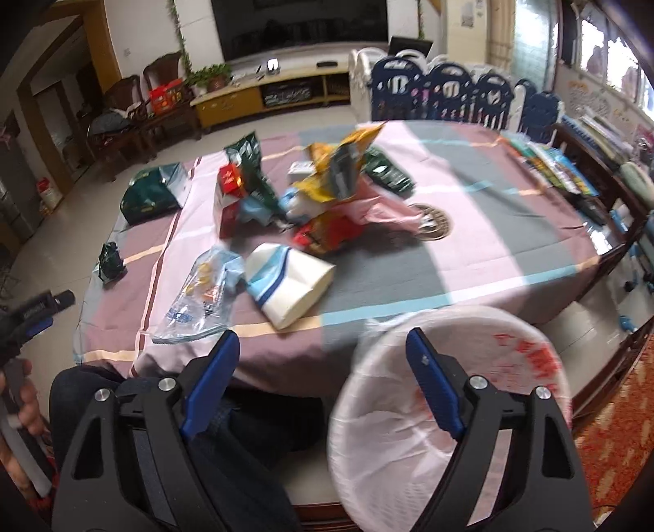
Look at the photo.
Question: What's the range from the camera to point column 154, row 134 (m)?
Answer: 2.029

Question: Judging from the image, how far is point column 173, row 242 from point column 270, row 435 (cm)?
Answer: 35.4

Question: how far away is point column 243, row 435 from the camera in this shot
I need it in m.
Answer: 0.243

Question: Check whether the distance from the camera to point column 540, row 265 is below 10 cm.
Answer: no

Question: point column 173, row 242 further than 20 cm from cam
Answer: yes

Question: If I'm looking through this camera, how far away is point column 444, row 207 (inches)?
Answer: 14.5

